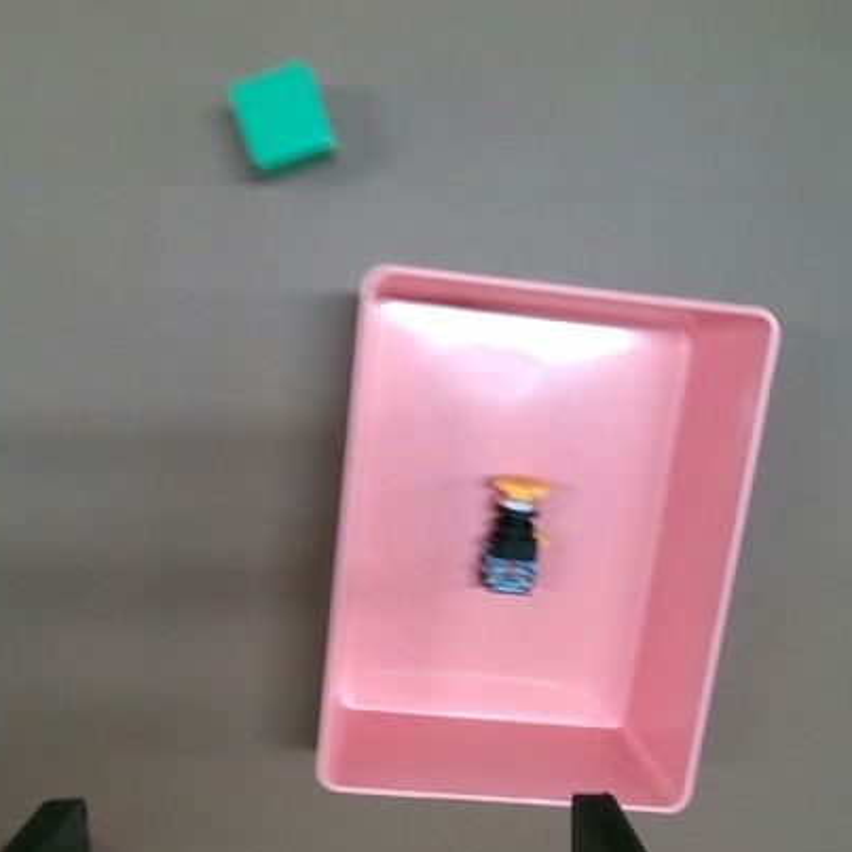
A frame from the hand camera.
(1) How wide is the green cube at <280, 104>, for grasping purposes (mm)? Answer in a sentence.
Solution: The width of the green cube at <280, 104> is 51 millimetres.
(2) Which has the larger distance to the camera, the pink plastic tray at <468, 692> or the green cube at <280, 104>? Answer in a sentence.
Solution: In terms of distance to the camera, between the pink plastic tray at <468, 692> and the green cube at <280, 104> the larger belongs to the pink plastic tray.
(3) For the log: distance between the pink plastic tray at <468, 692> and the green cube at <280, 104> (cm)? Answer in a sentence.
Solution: The 3D distance between the pink plastic tray at <468, 692> and the green cube at <280, 104> comes to 42.1 centimetres.
